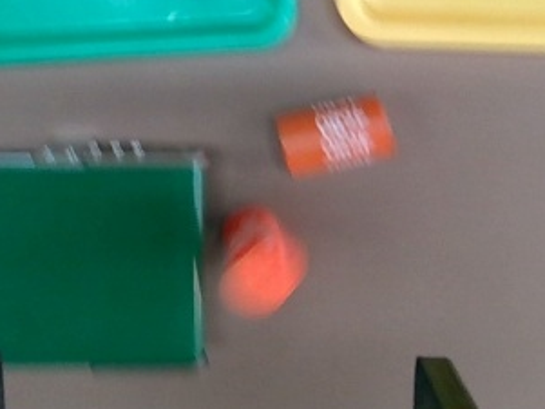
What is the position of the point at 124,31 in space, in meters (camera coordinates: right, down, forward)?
(-0.109, -0.127, 0.503)

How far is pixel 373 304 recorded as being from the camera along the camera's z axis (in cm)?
59.3

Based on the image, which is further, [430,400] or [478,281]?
[478,281]

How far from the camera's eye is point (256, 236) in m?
0.53

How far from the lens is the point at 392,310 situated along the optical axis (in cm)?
59.5

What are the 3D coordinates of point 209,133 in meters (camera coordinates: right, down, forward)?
(-0.049, -0.056, 0.539)

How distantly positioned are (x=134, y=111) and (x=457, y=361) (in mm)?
341

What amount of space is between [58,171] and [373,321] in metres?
0.29

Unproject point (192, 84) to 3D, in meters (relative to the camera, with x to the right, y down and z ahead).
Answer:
(-0.061, -0.092, 0.526)

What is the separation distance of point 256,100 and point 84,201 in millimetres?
150

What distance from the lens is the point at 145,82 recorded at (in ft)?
1.72

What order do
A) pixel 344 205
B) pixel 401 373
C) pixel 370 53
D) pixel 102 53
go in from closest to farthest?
pixel 102 53, pixel 370 53, pixel 344 205, pixel 401 373

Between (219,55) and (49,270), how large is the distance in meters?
0.20

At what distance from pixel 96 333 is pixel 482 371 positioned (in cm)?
32.7

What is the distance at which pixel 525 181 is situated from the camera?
0.57 m

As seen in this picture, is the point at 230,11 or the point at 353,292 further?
the point at 353,292

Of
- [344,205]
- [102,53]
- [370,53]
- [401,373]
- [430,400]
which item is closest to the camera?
[430,400]

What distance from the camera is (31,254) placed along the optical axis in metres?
0.48

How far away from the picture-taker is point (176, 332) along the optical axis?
20.17 inches

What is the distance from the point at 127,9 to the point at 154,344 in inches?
9.60

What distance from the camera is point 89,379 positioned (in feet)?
1.96

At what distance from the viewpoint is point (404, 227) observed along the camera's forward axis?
573 mm
